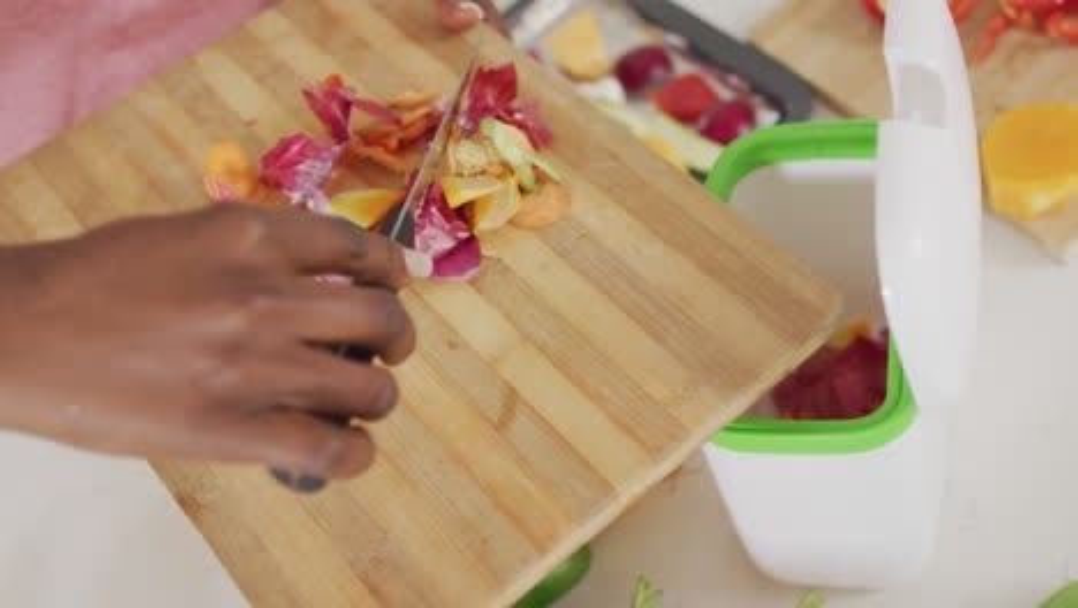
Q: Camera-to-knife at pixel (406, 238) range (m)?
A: 0.955 m
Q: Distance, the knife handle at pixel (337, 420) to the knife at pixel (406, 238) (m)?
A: 0.193 m
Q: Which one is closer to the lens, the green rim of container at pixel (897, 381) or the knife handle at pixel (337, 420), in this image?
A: The knife handle
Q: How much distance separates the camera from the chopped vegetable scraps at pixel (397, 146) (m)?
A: 1.033 m
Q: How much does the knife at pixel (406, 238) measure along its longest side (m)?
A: 0.227 m
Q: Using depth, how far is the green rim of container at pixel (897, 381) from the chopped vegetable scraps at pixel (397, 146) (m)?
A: 0.285 m
